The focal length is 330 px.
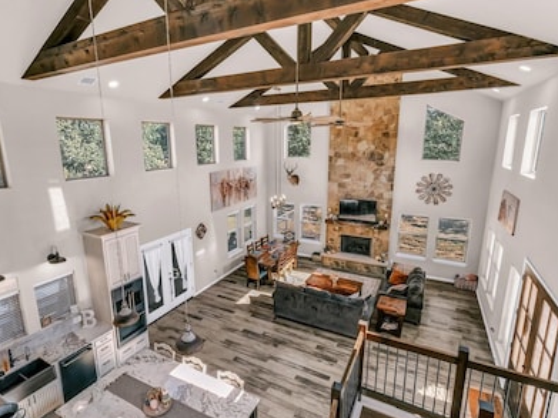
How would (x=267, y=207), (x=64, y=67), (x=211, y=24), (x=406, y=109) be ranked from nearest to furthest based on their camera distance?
(x=211, y=24) → (x=64, y=67) → (x=406, y=109) → (x=267, y=207)

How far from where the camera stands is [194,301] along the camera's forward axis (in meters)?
8.35

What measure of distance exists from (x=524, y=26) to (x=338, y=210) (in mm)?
7715

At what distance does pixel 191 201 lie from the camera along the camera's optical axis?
815 cm

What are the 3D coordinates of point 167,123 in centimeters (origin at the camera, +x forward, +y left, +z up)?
(720, 256, 193)

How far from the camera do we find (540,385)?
312cm

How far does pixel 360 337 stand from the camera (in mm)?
3843

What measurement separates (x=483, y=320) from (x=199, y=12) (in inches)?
340

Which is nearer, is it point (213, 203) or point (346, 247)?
point (213, 203)

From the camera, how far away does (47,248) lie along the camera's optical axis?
497cm

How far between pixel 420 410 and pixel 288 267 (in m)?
6.20

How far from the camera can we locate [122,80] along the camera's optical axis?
5.31 meters

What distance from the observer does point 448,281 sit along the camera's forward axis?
9.93 metres

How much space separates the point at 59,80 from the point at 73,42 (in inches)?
49.9

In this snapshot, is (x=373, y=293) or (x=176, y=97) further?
(x=373, y=293)

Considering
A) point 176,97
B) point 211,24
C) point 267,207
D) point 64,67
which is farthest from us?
point 267,207

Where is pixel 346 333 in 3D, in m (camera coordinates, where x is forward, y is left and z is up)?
(7.25, -1.39, -2.69)

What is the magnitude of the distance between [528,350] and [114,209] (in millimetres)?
6880

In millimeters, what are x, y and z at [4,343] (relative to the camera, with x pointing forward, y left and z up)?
(4633, 4233, -2067)

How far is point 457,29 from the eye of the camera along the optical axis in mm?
3991

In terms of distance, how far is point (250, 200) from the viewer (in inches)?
421

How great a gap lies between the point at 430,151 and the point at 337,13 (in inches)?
330

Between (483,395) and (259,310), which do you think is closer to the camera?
(483,395)
